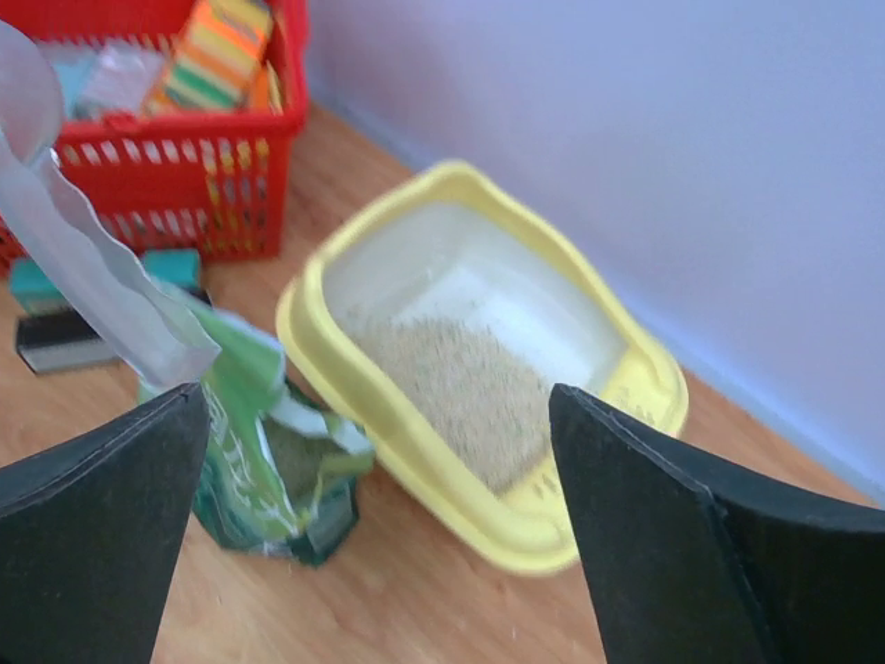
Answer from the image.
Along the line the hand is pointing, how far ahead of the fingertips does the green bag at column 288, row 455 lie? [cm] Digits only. 8.8
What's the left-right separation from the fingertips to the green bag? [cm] left 5.1
